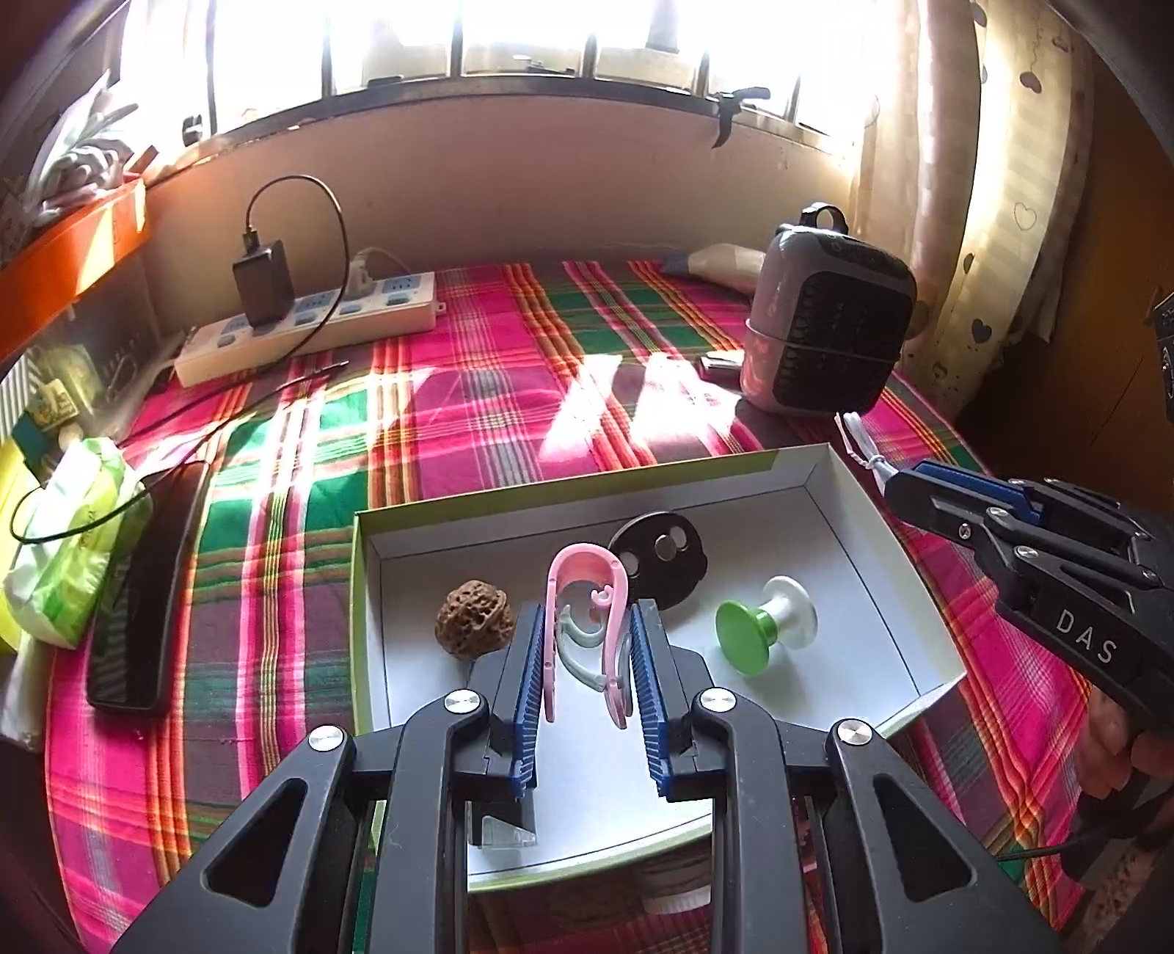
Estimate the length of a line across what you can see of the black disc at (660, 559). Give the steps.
True size ≈ 4.2 cm
Edges: (642, 515), (679, 603)
Size in the image = √((679 - 642)² + (603 - 515)²) = 95 px
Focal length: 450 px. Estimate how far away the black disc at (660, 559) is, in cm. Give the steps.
Depth = focal length × true size / size in the image = 450 × 4.2 / 95 = 19.9 cm
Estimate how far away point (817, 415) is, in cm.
28.5
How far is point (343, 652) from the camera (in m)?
0.17
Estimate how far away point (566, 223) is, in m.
0.45
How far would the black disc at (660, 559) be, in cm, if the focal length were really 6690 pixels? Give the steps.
Depth = focal length × true size / size in the image = 6690 × 4.2 / 95 = 295.8 cm
